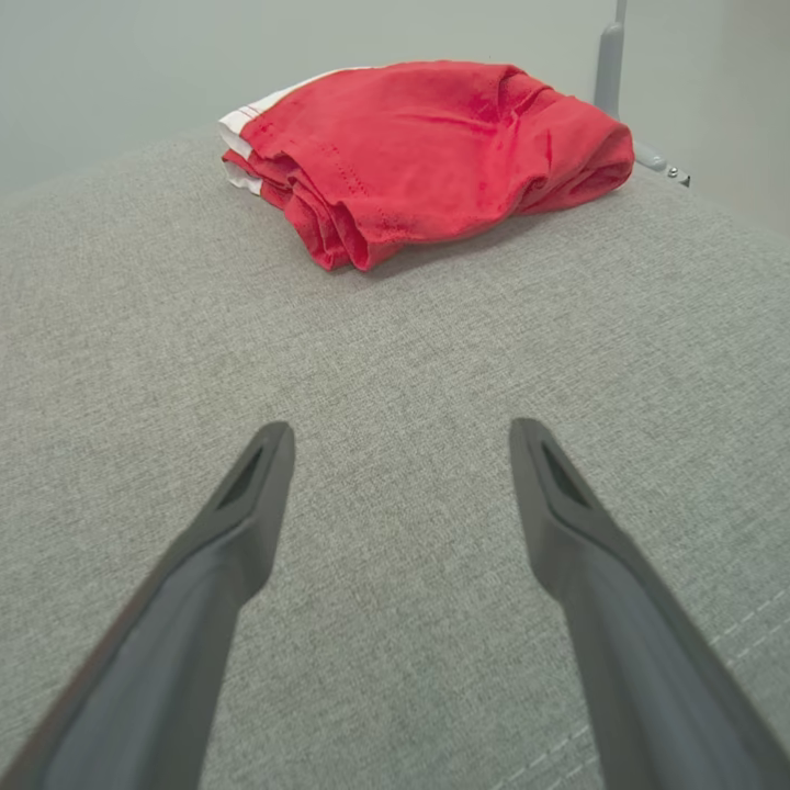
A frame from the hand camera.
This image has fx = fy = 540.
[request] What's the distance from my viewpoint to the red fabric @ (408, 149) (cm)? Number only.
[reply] 24
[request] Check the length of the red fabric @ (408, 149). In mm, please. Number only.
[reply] 165
